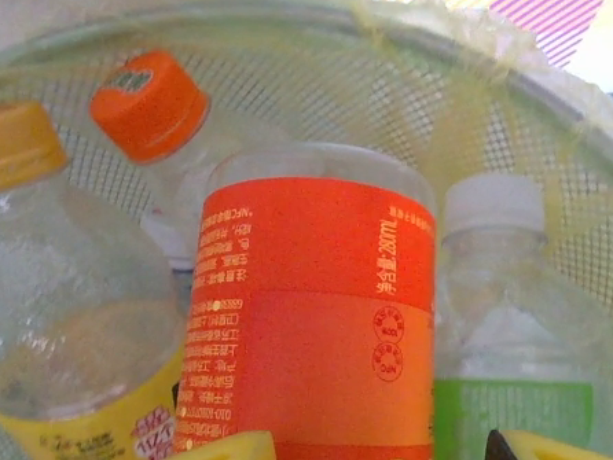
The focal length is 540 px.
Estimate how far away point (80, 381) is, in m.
0.16
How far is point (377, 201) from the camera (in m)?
0.11
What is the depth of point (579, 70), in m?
0.47
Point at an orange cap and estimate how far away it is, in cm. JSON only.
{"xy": [149, 106], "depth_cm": 15.1}
